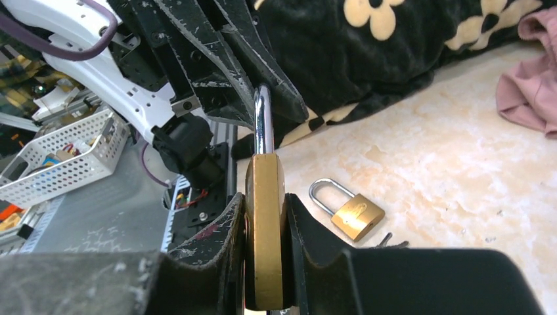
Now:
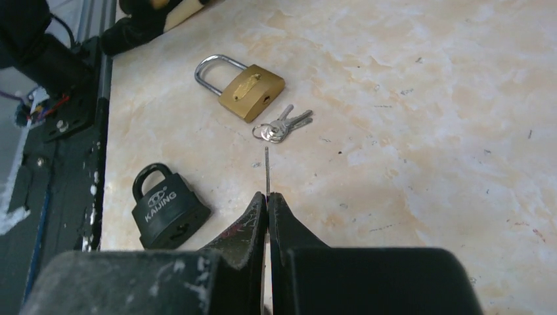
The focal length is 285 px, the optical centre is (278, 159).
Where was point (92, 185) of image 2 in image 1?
hidden
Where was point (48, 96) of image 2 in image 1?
[188, 187]
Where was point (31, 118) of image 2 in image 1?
[175, 202]
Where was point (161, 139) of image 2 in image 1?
hidden
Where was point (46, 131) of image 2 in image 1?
[190, 218]
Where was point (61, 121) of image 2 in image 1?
[203, 213]
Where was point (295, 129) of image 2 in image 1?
hidden
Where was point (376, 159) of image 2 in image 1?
hidden
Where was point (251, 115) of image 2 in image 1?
[359, 236]
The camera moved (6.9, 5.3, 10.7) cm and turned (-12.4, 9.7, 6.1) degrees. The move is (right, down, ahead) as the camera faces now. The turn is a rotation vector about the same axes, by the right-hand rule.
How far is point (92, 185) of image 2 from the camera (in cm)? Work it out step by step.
Match in image 1: hidden, so can't triangulate
Estimated depth ≈ 30.1 cm
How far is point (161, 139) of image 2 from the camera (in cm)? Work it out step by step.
Match in image 1: hidden, so can't triangulate
Estimated depth ≈ 30.6 cm
